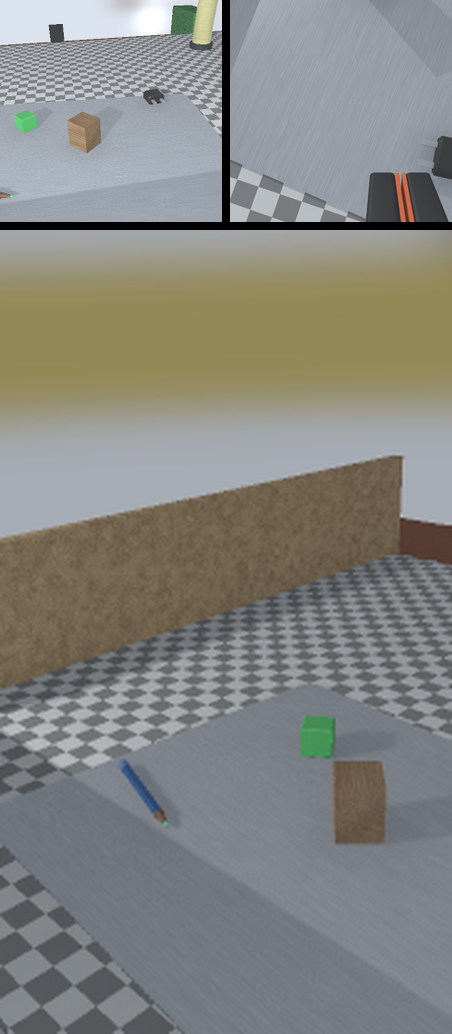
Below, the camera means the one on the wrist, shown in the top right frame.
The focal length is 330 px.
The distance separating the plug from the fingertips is 25.3 cm.
